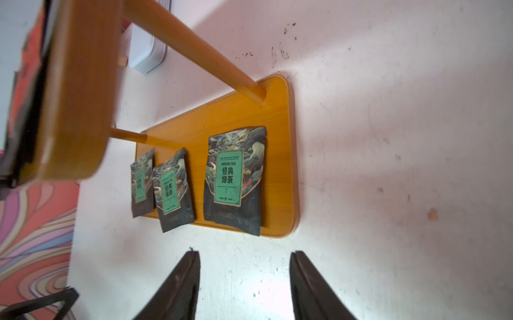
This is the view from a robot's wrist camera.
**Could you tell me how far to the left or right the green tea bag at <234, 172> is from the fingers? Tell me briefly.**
1.5 centimeters left, roughly.

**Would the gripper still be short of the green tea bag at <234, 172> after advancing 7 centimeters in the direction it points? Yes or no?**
yes

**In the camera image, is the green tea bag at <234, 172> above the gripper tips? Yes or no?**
Yes.

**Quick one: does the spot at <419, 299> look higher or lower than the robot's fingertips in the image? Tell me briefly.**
In the image, the spot at <419, 299> appears lower than the robot's fingertips.

